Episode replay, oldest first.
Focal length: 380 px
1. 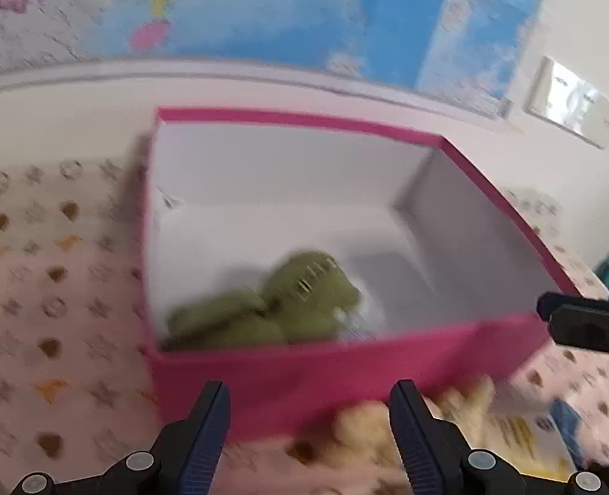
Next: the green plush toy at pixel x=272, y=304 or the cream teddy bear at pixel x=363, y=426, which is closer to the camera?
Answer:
The cream teddy bear
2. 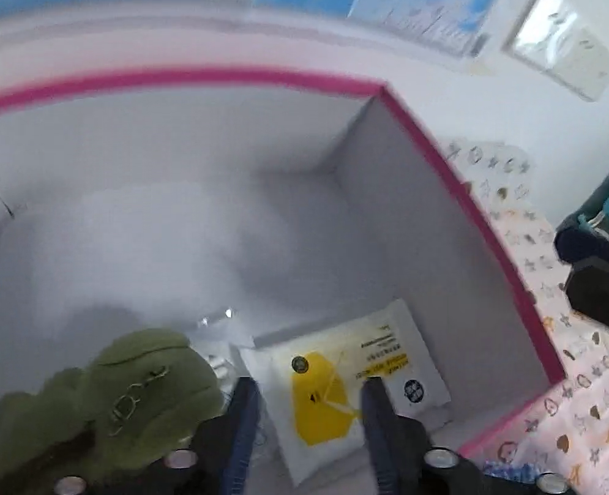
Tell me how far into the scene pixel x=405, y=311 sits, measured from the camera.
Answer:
264 mm
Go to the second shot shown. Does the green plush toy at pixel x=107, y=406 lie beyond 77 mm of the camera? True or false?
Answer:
True
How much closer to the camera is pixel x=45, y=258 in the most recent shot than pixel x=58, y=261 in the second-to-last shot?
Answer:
70 mm
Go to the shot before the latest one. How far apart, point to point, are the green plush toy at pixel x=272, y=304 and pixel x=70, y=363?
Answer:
149 mm
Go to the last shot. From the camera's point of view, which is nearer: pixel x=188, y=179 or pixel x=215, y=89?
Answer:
Pixel x=215, y=89
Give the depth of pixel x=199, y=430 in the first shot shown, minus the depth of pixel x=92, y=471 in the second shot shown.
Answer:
-25 mm
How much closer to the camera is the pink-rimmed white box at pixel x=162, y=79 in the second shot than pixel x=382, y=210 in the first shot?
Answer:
228 mm
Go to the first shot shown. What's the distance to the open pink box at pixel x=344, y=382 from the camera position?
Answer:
172 mm
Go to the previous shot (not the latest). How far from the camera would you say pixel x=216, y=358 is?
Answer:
131 mm
